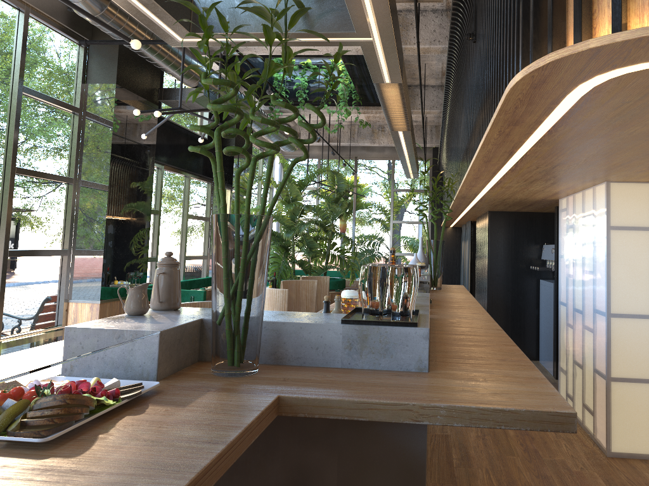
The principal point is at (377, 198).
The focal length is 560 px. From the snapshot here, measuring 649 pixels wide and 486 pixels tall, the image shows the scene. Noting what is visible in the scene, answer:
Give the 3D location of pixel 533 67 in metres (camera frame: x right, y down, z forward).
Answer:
(0.47, -0.40, 1.71)

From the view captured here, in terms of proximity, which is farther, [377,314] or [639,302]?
[639,302]

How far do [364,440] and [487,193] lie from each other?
382 centimetres

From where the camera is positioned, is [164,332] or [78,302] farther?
[78,302]

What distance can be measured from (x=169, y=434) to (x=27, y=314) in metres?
5.58

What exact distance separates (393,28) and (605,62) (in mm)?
859

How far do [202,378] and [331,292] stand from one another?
854cm

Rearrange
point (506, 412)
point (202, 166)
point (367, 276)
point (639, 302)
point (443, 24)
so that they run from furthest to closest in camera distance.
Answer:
1. point (202, 166)
2. point (443, 24)
3. point (639, 302)
4. point (367, 276)
5. point (506, 412)

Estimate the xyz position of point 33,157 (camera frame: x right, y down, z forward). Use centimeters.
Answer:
(-357, -42, 583)

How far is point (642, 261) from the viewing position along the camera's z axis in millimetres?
4198

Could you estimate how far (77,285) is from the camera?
6357 mm

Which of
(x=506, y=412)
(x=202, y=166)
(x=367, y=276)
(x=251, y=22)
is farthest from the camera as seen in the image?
(x=202, y=166)

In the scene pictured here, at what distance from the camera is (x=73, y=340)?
1.52 meters

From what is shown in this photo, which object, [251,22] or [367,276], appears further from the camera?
[251,22]

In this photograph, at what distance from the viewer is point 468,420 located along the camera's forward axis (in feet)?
5.05

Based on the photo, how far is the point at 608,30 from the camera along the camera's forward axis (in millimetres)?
1578

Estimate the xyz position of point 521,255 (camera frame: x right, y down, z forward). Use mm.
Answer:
(1989, 802, 7780)

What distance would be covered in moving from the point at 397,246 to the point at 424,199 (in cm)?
137

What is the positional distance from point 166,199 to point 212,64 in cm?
733

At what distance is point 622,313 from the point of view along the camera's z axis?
4.18 meters

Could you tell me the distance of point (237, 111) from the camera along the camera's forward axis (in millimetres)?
1812

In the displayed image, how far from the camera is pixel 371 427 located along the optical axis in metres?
1.95

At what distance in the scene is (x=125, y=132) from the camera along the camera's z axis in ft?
22.1
